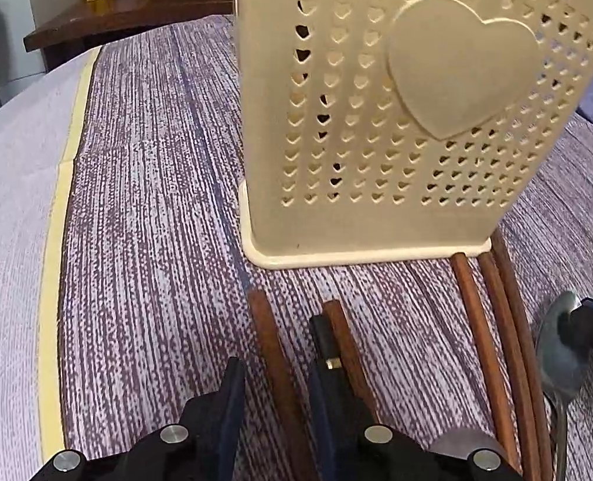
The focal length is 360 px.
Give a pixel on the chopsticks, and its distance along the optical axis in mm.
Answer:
[489,354], 135 mm

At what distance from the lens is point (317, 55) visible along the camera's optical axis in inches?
3.47

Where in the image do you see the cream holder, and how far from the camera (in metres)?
[408,75], 0.094 metres

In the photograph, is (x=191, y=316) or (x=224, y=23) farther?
(x=224, y=23)

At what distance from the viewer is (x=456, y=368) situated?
0.13 metres

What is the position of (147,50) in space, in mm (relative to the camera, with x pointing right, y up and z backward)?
(-153, 207, -320)

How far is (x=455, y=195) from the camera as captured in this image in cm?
14.1

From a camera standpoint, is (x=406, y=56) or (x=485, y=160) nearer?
(x=406, y=56)

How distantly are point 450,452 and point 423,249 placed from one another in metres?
0.10

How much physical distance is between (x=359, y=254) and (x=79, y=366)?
0.428ft

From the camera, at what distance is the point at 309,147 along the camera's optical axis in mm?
114

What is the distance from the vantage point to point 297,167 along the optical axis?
4.76 inches

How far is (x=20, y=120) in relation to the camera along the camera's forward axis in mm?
235

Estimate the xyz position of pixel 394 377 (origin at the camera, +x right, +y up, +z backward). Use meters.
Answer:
(0.039, -0.053, -0.130)

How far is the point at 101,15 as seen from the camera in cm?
52.1

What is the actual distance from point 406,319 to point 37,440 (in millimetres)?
161

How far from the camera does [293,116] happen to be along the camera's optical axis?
10.5 centimetres

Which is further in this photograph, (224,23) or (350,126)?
(224,23)

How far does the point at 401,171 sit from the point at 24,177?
0.23m
